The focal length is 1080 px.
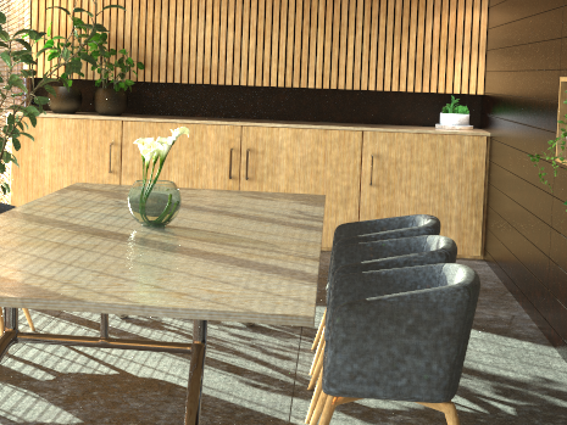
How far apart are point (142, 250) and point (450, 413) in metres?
1.56

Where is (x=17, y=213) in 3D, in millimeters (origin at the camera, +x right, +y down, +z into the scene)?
(-1512, 9, 6081)

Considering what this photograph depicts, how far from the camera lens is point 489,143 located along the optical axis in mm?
10898

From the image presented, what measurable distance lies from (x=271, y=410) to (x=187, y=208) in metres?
1.45

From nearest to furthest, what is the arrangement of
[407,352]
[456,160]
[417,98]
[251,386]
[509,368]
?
[407,352] → [251,386] → [509,368] → [456,160] → [417,98]

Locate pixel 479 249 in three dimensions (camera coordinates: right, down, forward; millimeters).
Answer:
(1946, 355, 11012)

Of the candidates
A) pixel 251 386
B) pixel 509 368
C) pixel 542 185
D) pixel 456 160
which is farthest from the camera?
pixel 456 160

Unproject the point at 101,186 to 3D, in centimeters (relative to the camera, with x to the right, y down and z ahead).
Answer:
(-129, -18, 763)

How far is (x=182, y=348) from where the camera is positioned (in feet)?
15.3

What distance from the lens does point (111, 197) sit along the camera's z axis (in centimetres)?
702

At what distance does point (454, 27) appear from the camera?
11.3 meters

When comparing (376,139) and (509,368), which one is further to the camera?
(376,139)

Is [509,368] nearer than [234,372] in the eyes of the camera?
No

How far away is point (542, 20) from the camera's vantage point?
833 cm

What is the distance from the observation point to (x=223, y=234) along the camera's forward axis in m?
5.68

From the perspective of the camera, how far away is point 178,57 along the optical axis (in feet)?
37.8

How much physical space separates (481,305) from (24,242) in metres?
4.68

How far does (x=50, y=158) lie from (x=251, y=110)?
88.4 inches

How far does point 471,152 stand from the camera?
10.9 meters

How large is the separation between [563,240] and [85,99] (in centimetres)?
620

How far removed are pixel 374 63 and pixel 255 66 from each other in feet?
4.24

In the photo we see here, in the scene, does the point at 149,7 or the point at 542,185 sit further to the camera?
the point at 149,7

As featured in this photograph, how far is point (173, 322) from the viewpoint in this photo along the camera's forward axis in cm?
768
